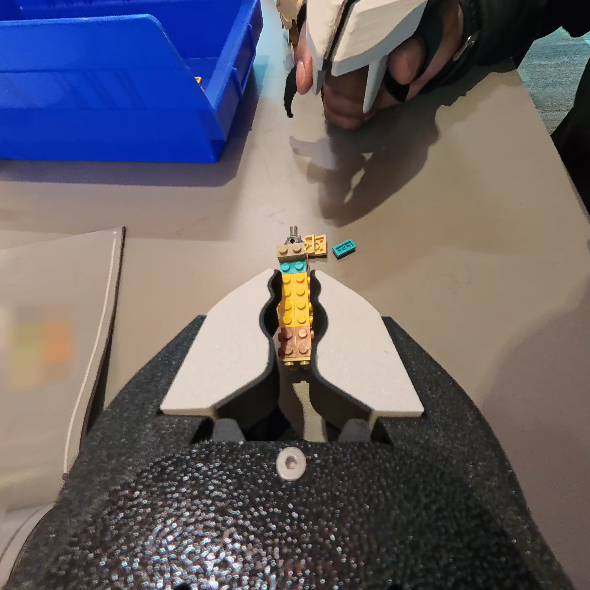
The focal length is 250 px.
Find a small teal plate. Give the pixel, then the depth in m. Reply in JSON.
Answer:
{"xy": [344, 248], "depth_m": 0.182}

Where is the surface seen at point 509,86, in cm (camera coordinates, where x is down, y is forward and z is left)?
(-21.1, 25.1, -21.7)

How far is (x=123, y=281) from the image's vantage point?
0.616 ft

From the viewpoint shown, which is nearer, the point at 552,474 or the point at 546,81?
the point at 552,474

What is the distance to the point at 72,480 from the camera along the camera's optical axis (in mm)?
50

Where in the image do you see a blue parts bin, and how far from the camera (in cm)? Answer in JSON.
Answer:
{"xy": [112, 96], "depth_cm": 18.0}

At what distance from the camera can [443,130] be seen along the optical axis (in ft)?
0.760

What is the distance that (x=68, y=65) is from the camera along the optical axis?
16.3 cm

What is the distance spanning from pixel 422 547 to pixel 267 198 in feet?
0.713

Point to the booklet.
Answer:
[48,319]

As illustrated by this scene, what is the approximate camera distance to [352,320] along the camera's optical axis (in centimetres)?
9.2

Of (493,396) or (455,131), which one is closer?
(493,396)

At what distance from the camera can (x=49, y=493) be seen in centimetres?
12.8

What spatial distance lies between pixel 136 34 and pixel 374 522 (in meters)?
0.238

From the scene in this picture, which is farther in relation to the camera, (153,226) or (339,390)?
(153,226)

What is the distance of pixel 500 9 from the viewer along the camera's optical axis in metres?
0.207

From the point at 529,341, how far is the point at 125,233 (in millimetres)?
300

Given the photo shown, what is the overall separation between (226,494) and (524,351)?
182mm

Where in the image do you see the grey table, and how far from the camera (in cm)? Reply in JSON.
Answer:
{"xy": [431, 303], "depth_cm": 16.4}

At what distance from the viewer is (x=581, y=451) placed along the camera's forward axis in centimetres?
12.7

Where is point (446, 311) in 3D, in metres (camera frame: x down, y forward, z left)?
(0.011, 0.162, -0.099)
